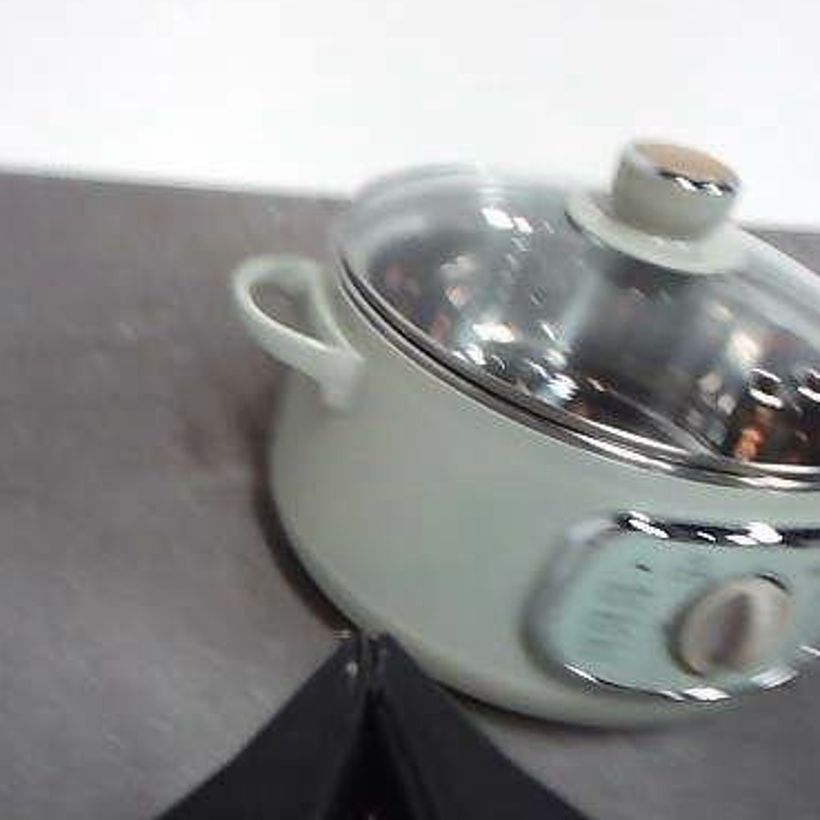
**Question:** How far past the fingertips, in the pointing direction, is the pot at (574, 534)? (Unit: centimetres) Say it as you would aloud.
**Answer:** eighteen centimetres

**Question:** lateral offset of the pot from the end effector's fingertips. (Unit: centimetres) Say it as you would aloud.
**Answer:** right by seven centimetres

